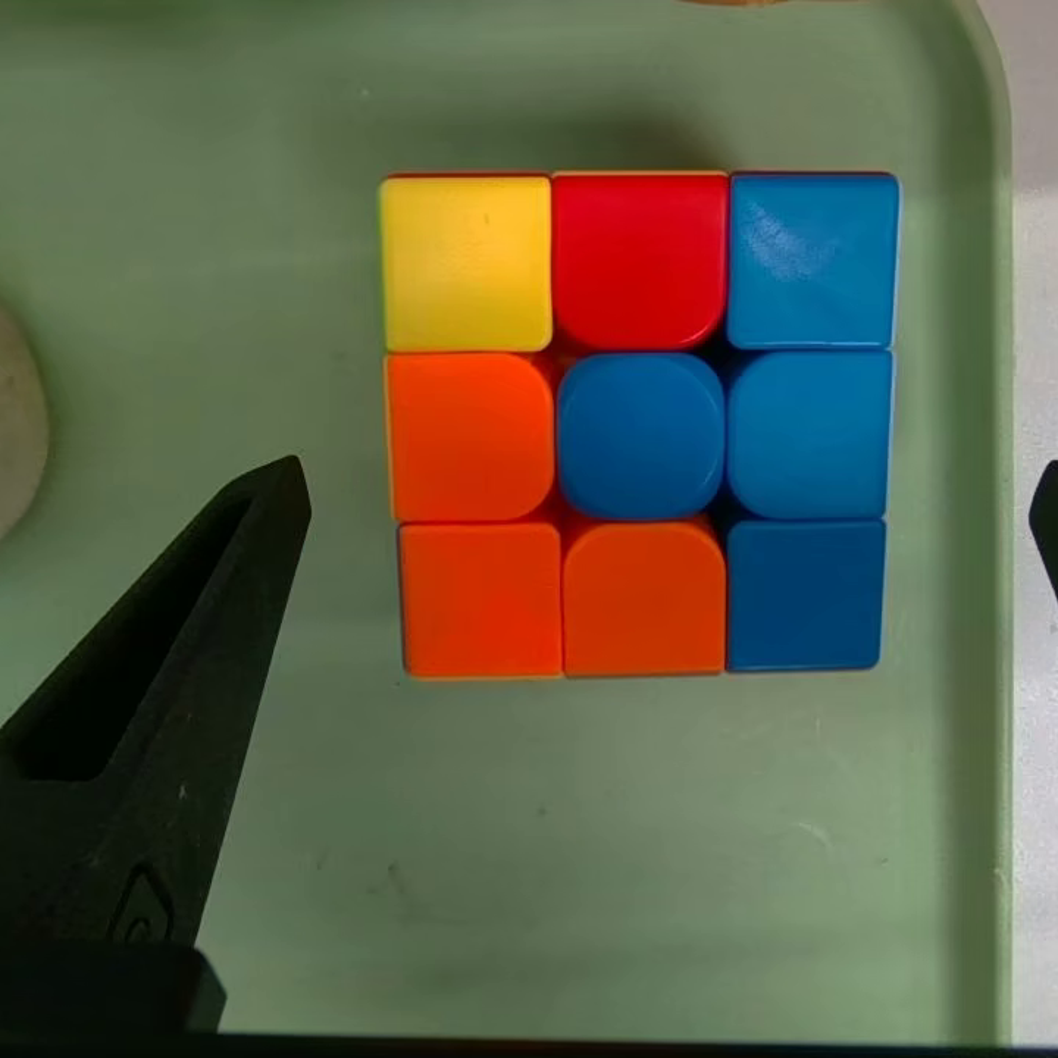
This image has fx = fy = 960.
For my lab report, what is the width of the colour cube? 5.5 centimetres.
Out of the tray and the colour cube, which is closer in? The colour cube.
